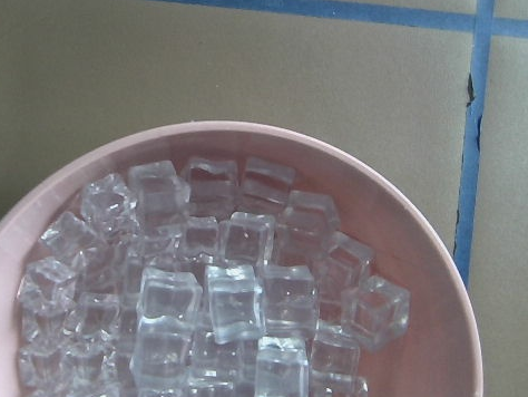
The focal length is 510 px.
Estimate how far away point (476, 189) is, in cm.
29.8
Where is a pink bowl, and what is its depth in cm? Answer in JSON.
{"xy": [429, 369], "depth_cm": 21.8}
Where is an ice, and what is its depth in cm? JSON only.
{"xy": [374, 308], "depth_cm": 23.1}
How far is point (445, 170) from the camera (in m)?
0.30
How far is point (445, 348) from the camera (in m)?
0.21
